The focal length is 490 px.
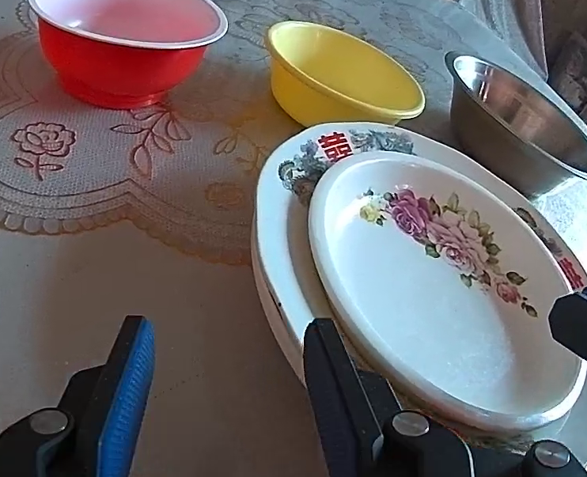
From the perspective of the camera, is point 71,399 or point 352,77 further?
point 352,77

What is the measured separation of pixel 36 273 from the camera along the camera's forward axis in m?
0.167

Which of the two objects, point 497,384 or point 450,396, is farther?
point 497,384

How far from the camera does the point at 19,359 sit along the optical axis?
0.466ft

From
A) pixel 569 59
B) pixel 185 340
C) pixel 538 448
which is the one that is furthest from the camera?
pixel 569 59

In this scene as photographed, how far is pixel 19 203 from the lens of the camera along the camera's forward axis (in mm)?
184

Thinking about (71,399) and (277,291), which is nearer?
(71,399)

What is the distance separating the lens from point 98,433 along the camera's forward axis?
0.074 meters

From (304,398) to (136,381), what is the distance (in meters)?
0.094

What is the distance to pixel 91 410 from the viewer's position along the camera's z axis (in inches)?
3.15

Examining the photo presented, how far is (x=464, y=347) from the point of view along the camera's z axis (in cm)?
20.6

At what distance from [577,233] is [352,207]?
266 millimetres

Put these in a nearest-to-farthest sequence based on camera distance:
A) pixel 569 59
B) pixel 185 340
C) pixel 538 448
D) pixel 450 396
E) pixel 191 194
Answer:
pixel 538 448 → pixel 450 396 → pixel 185 340 → pixel 191 194 → pixel 569 59

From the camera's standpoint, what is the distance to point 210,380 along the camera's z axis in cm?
16.8

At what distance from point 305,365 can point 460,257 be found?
15.5 centimetres

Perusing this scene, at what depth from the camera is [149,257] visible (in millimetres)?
194

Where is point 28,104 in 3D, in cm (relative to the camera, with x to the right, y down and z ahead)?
(-14.2, -7.2, 22.7)

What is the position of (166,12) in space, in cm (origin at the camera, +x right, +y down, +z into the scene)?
(-7.8, -14.4, 27.9)

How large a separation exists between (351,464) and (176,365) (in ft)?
0.341

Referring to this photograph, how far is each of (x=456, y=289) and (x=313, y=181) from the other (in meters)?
0.089

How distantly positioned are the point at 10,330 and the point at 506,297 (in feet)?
0.750

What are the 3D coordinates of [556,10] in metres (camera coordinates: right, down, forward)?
(1.552, -1.238, 2.263)

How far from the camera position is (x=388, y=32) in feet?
1.789
